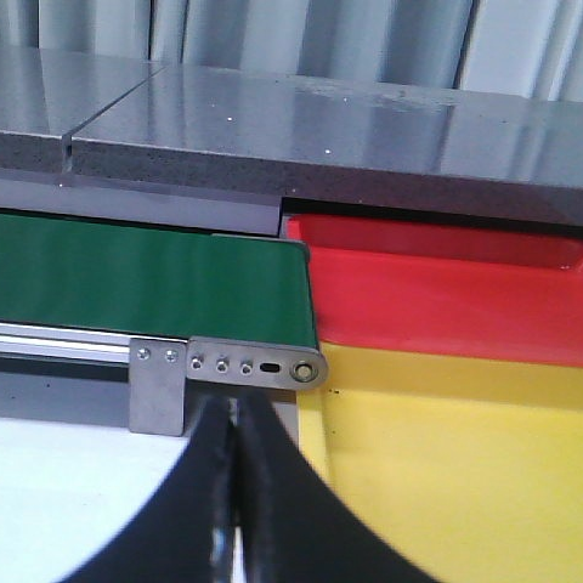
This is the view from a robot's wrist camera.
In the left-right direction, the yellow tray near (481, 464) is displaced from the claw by 5.7 inches to the right.
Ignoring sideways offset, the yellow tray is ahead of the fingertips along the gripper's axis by 8.0 inches.
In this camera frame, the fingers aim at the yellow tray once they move down.
